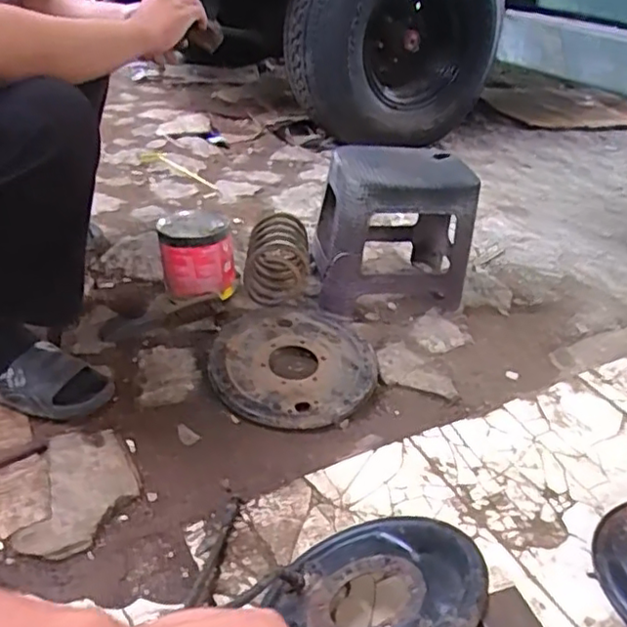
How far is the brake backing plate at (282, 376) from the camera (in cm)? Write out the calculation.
Opposite edges: (207, 370), (378, 370)
Physical size ≈ 32.0 cm
Apparent size = 378 - 207 = 171 px
Focal length ≈ 640 px
Depth = focal length × physical size / apparent size = 640 × 32.0 / 171 = 119.8 cm
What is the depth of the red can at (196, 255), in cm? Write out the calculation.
Opposite edges: (195, 209), (195, 297)
Physical size ≈ 18.7 cm
Apparent size = 297 - 209 = 88 px
Depth = focal length × physical size / apparent size = 640 × 18.7 / 88 = 136.0 cm
